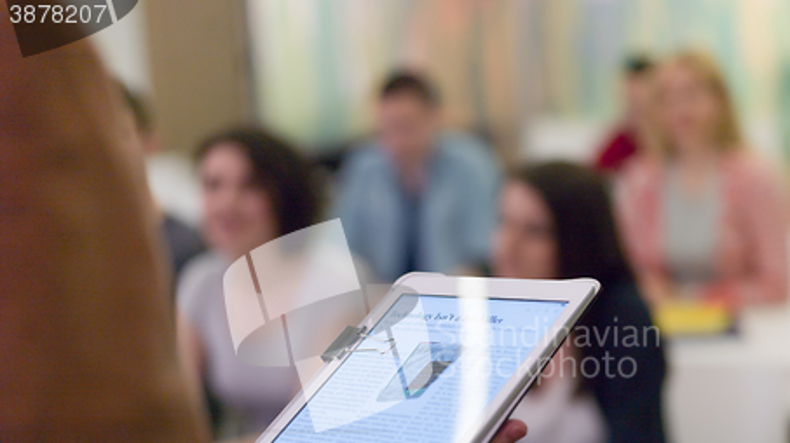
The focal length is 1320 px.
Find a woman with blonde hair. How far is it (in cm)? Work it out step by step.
Pixel: (703, 197)
Edges: (675, 56), (722, 302)
Apparent size = √((722 - 675)² + (302 - 56)²) = 250 px
Actual size ≈ 60.2 cm
Distance from the camera = focal length × actual size / apparent size = 1320 × 60.2 / 250 = 317.9 cm
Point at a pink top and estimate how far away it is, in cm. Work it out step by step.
Pixel: (738, 229)
Edges: (618, 201), (785, 248)
Apparent size = √((785 - 618)² + (248 - 201)²) = 173 px
Actual size ≈ 41.0 cm
Distance from the camera = focal length × actual size / apparent size = 1320 × 41.0 / 173 = 312.8 cm
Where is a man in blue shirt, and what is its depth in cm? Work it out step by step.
Pixel: (417, 189)
Edges: (401, 74), (429, 271)
Apparent size = √((429 - 401)² + (271 - 74)²) = 199 px
Actual size ≈ 56.5 cm
Distance from the camera = focal length × actual size / apparent size = 1320 × 56.5 / 199 = 374.8 cm
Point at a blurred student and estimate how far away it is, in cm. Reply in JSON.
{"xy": [586, 372], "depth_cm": 220.0}
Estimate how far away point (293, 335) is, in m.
1.516
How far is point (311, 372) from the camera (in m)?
1.510
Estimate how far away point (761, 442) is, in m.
2.506
